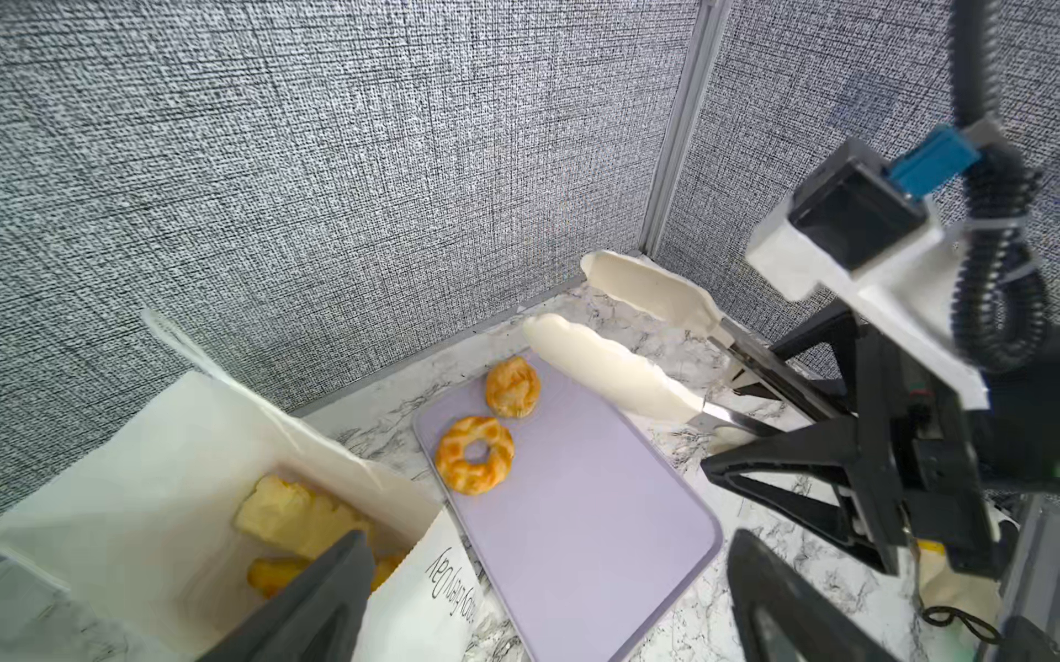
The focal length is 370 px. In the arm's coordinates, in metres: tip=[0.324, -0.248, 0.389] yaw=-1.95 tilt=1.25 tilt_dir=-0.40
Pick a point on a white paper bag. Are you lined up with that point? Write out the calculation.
White paper bag: at (127, 532)
Where the gripper would land, going straight down: below the picture
Error right in the picture ≈ -0.266 m
Error up in the picture ≈ 0.061 m
Picture right, in the arm's axes = (cos(yaw), sin(yaw)) = (cos(-1.95), sin(-1.95)) = (-0.370, -0.929)
Picture up, in the arm's axes = (-sin(yaw), cos(yaw)) = (0.929, -0.370)
Move = error right * picture right + error up * picture up = -0.266 * (-0.370, -0.929) + 0.061 * (0.929, -0.370) = (0.155, 0.225) m
Goal = tip + move = (0.324, -0.248) + (0.155, 0.225) = (0.479, -0.023) m
Length of the move = sqrt(0.155^2 + 0.225^2) = 0.273 m
Lined up (within 0.02 m)? 0.273 >= 0.02, so no
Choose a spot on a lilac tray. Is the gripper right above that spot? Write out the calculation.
Lilac tray: at (594, 536)
Where the gripper would land, going straight down: below the picture
Error right in the picture ≈ 0.087 m
Error up in the picture ≈ 0.130 m
Picture right, in the arm's axes = (cos(yaw), sin(yaw)) = (cos(-1.95), sin(-1.95)) = (-0.370, -0.929)
Picture up, in the arm's axes = (-sin(yaw), cos(yaw)) = (0.929, -0.370)
Move = error right * picture right + error up * picture up = 0.087 * (-0.370, -0.929) + 0.130 * (0.929, -0.370) = (0.089, -0.129) m
Goal = tip + move = (0.324, -0.248) + (0.089, -0.129) = (0.413, -0.377) m
Length of the move = sqrt(0.089^2 + (-0.129)^2) = 0.157 m
Lined up (within 0.02 m)? 0.157 >= 0.02, so no
